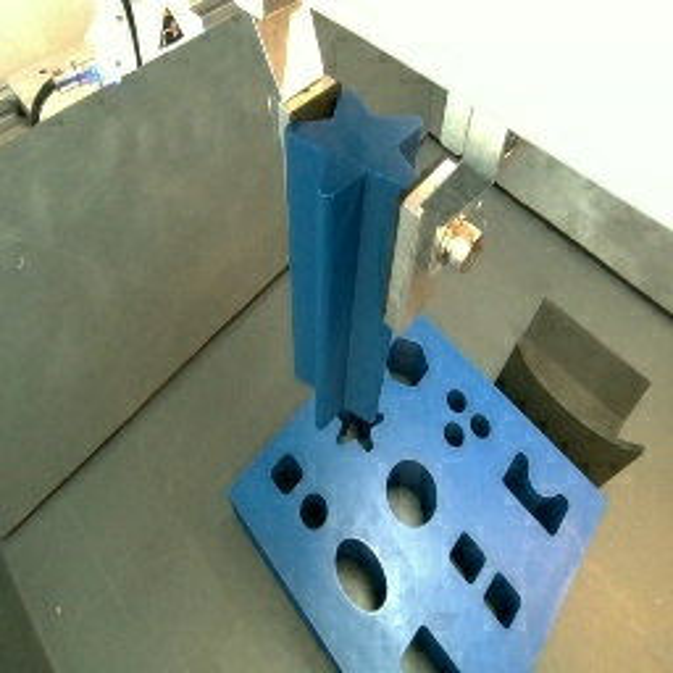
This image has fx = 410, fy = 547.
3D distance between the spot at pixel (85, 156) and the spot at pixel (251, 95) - 17.9 cm
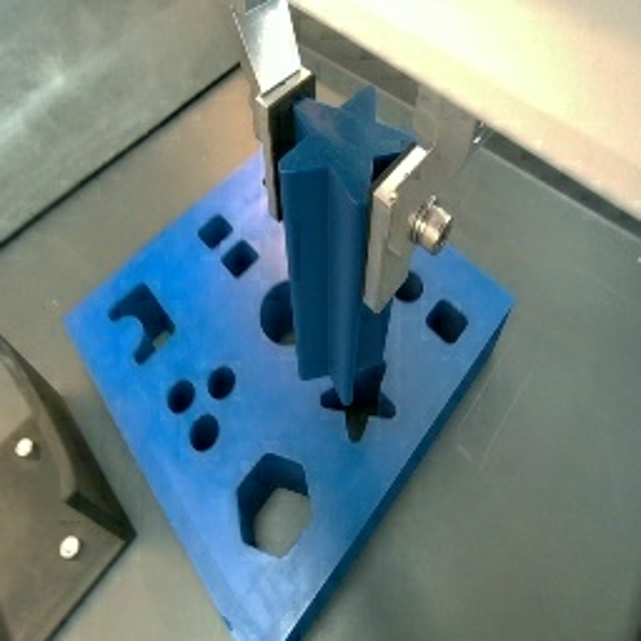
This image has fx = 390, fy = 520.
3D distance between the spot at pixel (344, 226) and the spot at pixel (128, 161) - 40.0 cm
